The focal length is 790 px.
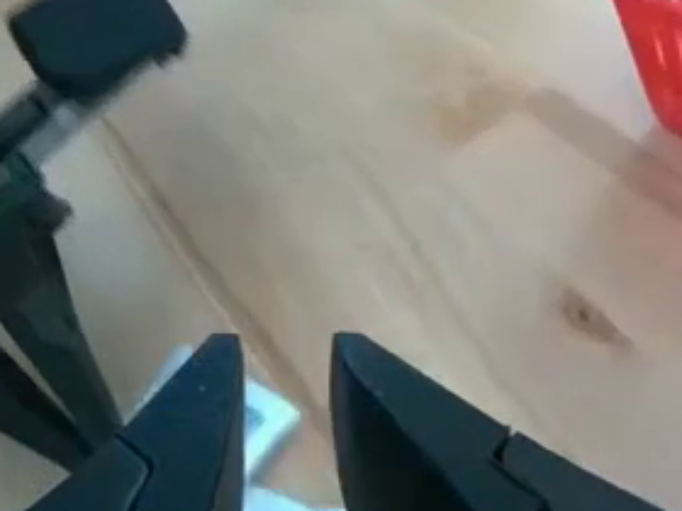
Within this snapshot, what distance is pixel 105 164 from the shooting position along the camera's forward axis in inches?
11.50

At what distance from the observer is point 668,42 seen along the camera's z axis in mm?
198

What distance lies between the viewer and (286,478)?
0.205m

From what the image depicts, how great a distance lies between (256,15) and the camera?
31.9cm

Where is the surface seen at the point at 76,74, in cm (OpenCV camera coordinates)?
(-6.3, -4.3, 18.3)

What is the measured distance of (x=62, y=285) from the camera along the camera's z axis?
0.219 metres

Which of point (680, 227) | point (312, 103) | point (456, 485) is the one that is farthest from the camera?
point (312, 103)

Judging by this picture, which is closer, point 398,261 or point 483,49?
point 398,261

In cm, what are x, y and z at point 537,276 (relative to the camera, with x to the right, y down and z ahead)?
(5.1, 0.5, 22.1)

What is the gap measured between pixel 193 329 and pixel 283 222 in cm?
4.5

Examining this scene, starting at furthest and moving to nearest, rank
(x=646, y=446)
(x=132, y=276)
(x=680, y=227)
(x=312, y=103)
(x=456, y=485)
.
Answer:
(x=312, y=103) > (x=132, y=276) > (x=680, y=227) > (x=646, y=446) > (x=456, y=485)

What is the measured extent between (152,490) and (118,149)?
249mm

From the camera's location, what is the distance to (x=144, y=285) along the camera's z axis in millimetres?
253

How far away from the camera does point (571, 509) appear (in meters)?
0.067

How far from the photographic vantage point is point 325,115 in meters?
0.276

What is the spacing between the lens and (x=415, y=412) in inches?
3.38

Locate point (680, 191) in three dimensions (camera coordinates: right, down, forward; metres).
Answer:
(0.088, -0.017, 0.224)

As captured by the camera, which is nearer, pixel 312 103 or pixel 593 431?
pixel 593 431

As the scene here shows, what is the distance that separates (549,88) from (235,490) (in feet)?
0.677

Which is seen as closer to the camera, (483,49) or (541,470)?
(541,470)

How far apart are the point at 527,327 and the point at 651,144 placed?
6.6 cm

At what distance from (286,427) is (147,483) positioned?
15.0 cm
